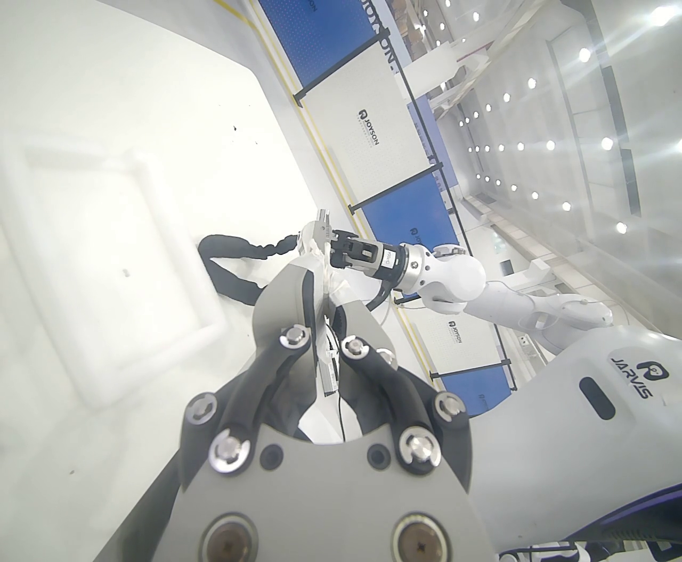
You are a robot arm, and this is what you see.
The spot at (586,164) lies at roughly 3917 millimeters from the camera.
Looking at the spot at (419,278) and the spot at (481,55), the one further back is the spot at (481,55).
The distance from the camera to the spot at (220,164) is 490 millimeters.
